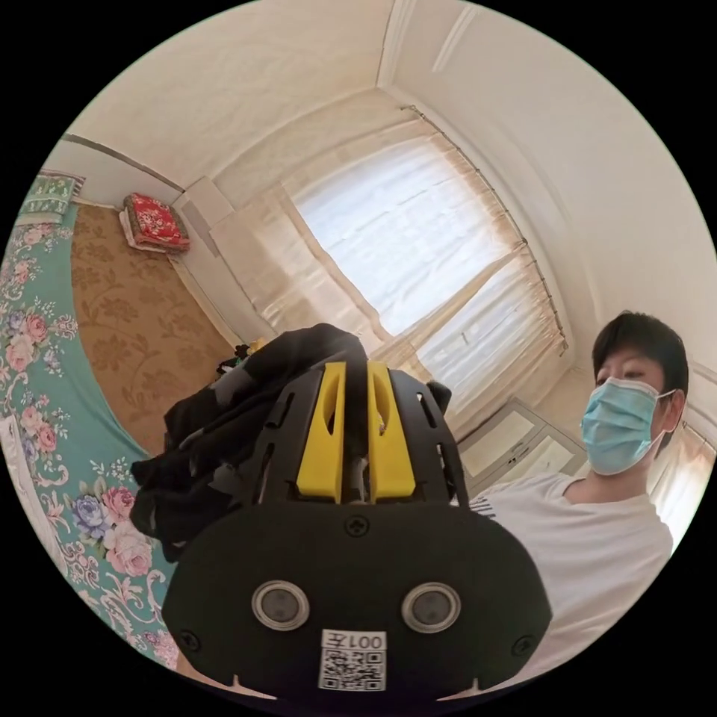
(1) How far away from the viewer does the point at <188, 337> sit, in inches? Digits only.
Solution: 37.8
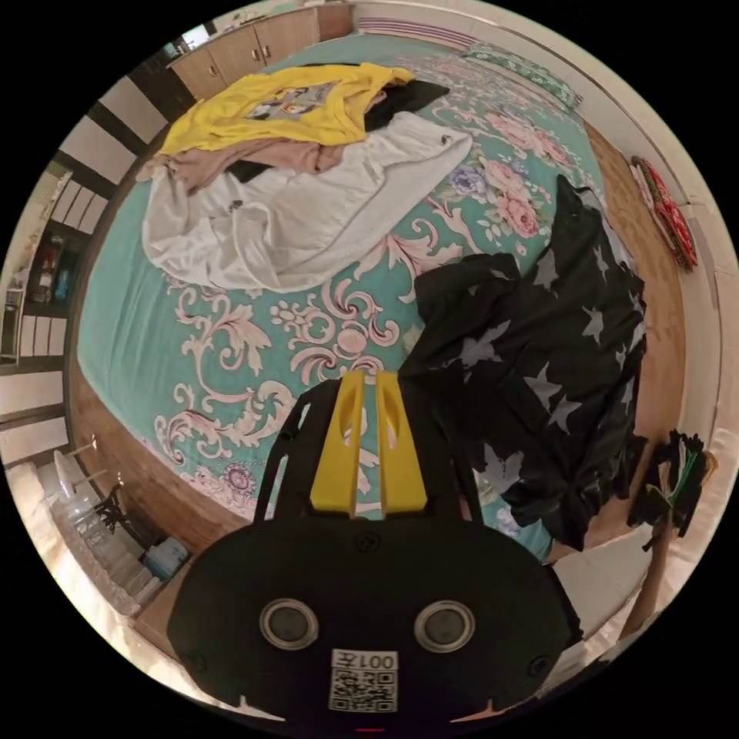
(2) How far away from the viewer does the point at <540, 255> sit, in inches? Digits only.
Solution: 9.8
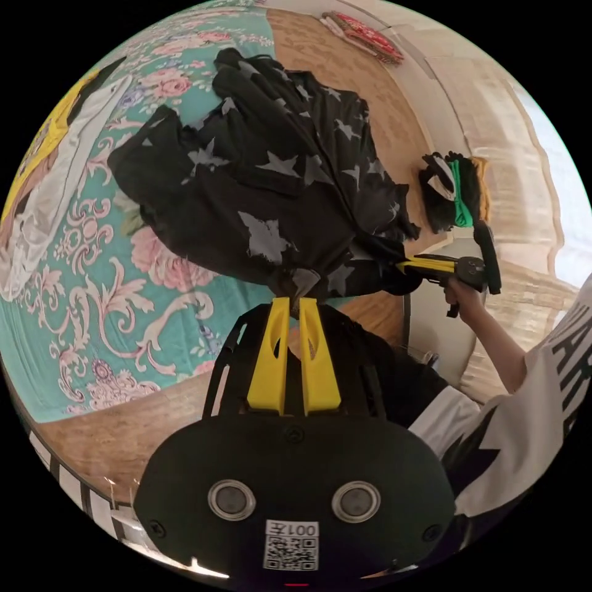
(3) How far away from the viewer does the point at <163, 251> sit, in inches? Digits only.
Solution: 8.4
